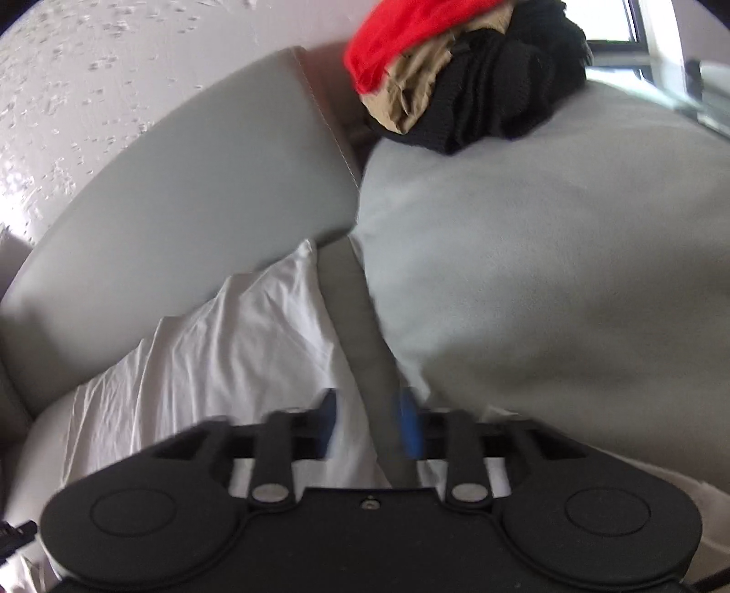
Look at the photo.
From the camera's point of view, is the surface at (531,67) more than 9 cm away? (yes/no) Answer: yes
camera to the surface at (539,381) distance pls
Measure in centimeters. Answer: 12.4 cm
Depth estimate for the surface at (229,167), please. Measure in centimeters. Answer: 35.5 cm
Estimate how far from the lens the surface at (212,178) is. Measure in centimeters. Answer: 35.7 cm
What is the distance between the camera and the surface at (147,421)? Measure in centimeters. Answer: 26.3 cm
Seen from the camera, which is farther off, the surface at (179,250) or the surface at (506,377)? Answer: the surface at (179,250)
